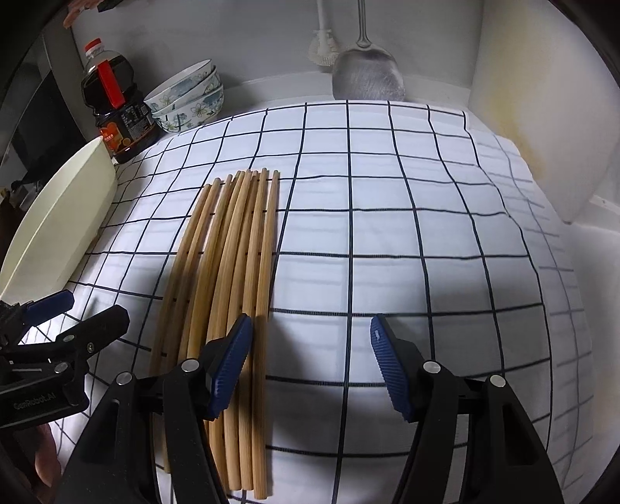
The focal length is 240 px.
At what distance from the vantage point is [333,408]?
10.5 cm

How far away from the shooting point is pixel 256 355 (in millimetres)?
120

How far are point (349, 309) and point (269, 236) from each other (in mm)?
74

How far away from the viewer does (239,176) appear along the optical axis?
0.20 m

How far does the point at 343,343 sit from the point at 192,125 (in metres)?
0.34

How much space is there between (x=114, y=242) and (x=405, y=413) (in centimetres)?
28.0

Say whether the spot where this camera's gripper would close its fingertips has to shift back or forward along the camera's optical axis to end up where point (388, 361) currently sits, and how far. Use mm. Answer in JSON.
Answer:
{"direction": "back", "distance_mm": 40}

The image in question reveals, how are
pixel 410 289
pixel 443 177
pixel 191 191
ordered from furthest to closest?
1. pixel 191 191
2. pixel 443 177
3. pixel 410 289

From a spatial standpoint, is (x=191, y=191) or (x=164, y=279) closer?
(x=164, y=279)

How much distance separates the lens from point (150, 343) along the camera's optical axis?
130 millimetres

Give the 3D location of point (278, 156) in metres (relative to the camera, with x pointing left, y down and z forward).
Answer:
(0.033, -0.107, 0.218)

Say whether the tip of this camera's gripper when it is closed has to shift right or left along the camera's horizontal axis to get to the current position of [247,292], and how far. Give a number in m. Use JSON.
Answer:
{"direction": "left", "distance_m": 0.040}

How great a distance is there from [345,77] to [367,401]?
1.043 feet

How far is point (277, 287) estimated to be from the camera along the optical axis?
0.472 ft

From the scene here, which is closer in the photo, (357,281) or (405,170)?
(357,281)

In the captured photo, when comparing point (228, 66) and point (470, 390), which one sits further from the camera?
point (228, 66)

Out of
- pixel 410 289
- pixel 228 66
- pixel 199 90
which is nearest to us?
pixel 410 289

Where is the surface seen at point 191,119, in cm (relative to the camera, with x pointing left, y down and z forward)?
(16.6, -20.0, 25.5)

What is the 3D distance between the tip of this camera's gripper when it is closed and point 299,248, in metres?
0.06

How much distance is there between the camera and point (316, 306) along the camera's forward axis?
135 mm

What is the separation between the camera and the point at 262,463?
8.8 cm

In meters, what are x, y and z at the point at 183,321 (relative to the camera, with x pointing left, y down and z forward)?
(0.083, 0.037, 0.137)

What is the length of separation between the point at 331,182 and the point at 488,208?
136mm

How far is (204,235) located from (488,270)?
20.9 cm

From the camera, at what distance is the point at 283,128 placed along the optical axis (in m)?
0.23

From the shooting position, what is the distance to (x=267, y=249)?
15.7 centimetres

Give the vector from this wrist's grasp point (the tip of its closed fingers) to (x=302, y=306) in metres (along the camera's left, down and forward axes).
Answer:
(0.006, -0.012, 0.007)
